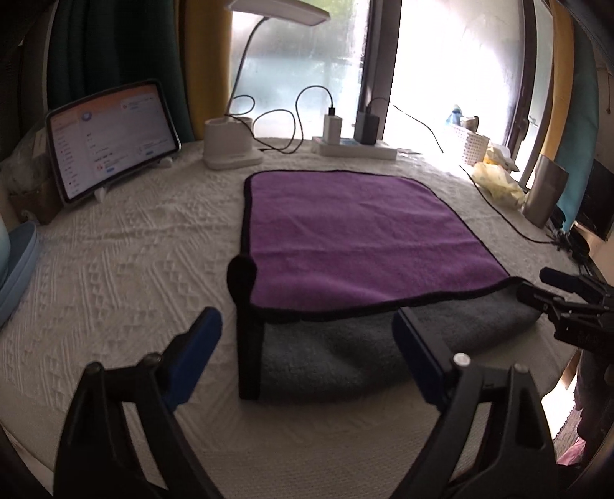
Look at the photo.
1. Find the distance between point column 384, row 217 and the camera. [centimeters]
Approx. 26 centimeters
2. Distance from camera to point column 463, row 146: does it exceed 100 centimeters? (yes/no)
No
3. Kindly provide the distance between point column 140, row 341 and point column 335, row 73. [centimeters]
Approx. 71 centimeters
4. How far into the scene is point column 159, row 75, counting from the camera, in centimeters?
Approx. 30 centimeters
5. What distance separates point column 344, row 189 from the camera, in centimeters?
Approx. 31 centimeters
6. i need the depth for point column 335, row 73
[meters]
Approx. 0.52 meters
